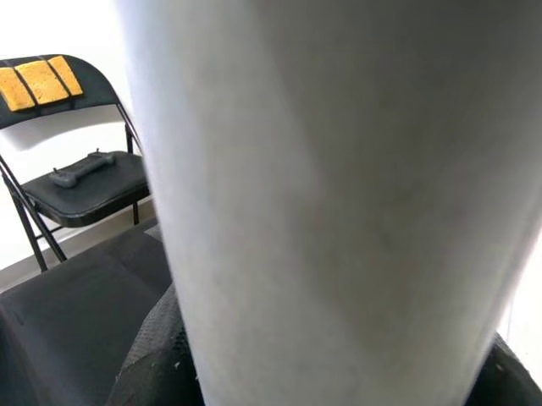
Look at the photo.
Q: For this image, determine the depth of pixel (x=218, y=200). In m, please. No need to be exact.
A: 0.05 metres.
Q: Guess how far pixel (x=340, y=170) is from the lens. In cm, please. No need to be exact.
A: 5 centimetres.
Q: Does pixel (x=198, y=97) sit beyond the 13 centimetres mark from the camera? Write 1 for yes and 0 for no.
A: 0
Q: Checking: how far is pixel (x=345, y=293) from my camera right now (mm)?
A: 53 millimetres.
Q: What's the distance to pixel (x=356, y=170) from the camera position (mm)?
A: 48 millimetres.
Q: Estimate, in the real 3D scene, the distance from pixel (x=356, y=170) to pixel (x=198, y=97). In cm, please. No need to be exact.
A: 3 centimetres.
